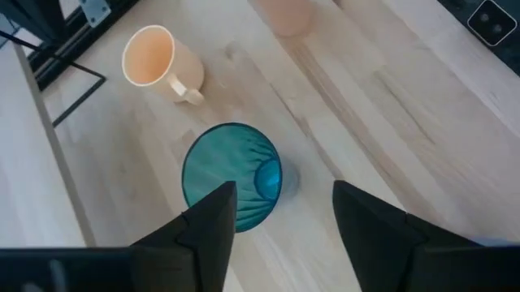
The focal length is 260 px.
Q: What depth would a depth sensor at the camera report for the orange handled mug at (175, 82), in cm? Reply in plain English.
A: Close to 34.3 cm.
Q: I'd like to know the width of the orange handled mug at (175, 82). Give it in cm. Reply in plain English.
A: 7.3 cm wide.
